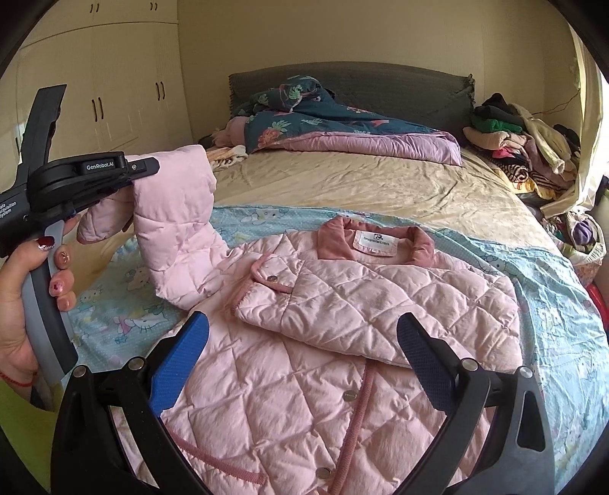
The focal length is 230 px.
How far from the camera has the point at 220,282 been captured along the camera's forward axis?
378mm

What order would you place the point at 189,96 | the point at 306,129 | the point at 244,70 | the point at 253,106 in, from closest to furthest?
1. the point at 306,129
2. the point at 253,106
3. the point at 244,70
4. the point at 189,96

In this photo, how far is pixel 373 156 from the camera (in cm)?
107.5

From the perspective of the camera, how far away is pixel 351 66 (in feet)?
4.788

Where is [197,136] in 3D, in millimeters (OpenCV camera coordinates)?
(-1269, -1364, 2371)

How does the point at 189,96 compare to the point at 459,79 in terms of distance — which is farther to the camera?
the point at 189,96

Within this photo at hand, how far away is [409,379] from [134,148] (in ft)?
8.299

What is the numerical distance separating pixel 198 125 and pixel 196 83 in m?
0.535

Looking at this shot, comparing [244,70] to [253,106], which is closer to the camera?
[253,106]

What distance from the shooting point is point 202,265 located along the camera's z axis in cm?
36.3

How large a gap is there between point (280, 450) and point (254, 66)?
257.2cm

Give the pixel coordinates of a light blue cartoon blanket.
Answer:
[552, 289]

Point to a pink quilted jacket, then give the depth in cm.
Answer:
(343, 305), 29.7 cm

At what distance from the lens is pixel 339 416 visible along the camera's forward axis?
0.668 feet

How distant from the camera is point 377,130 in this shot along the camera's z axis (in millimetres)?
1085

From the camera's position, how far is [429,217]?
0.569 meters

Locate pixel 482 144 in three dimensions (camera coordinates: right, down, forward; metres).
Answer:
(1.258, -0.743, 1.154)

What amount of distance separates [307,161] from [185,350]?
1046 mm

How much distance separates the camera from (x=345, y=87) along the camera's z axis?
5.004 ft
